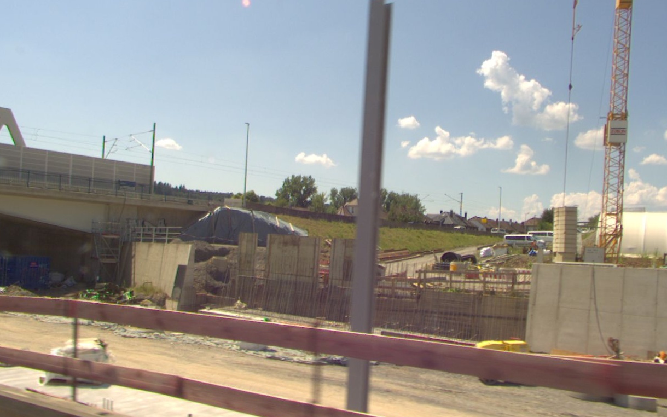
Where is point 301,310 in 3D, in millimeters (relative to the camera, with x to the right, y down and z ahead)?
(-2078, 6339, 34438)

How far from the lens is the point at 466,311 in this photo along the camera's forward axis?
30.6 metres

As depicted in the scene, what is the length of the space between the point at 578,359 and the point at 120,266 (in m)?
36.5

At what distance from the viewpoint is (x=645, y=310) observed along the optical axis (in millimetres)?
23177

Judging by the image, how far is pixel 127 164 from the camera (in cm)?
6080

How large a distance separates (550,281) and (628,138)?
18.4 m

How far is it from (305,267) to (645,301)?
756 inches

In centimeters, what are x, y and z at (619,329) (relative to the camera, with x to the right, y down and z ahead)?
(1256, 514, 2343)

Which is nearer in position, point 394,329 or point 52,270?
point 394,329

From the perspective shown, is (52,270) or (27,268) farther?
(52,270)

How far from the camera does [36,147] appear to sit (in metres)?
54.1

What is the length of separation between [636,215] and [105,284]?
162ft

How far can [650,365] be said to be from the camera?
21.8 metres

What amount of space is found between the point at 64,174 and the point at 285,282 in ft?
109

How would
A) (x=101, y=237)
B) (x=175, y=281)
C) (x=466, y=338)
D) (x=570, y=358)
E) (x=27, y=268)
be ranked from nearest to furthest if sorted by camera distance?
(x=570, y=358) < (x=466, y=338) < (x=175, y=281) < (x=27, y=268) < (x=101, y=237)

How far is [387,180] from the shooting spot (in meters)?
6.76

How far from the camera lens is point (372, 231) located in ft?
21.8

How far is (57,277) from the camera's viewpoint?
46488 millimetres

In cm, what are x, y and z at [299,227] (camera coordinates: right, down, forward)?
(-378, 200, 5785)

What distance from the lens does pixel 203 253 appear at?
147ft

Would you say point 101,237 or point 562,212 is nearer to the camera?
point 562,212

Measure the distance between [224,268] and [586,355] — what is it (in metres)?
27.8

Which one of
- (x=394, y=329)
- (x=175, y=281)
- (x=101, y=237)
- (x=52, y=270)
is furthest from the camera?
(x=52, y=270)
